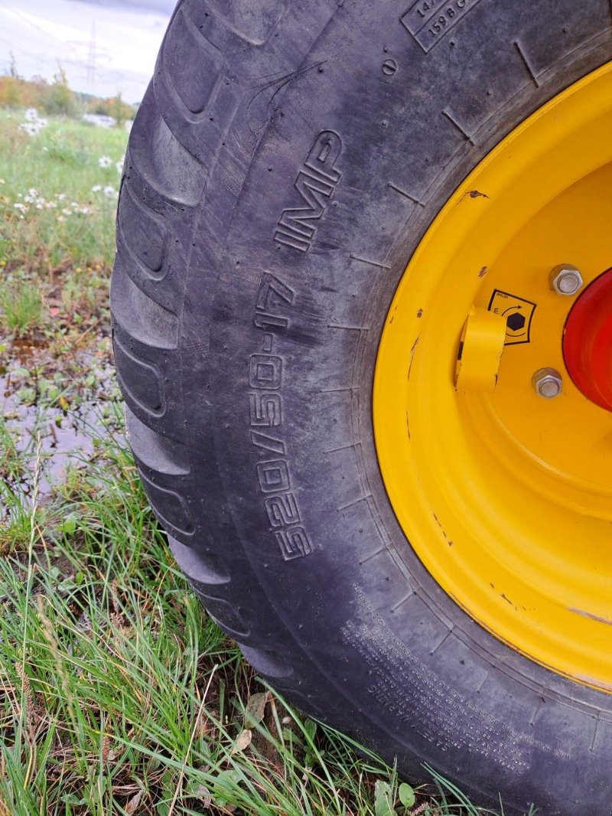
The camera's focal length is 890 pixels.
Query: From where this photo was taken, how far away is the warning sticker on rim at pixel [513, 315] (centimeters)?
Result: about 89.3 cm
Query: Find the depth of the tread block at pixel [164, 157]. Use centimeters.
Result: about 74.1 cm
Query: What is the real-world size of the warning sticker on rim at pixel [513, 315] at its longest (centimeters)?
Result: about 6.0 cm
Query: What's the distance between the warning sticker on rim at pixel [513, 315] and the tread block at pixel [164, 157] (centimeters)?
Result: about 37.9 cm
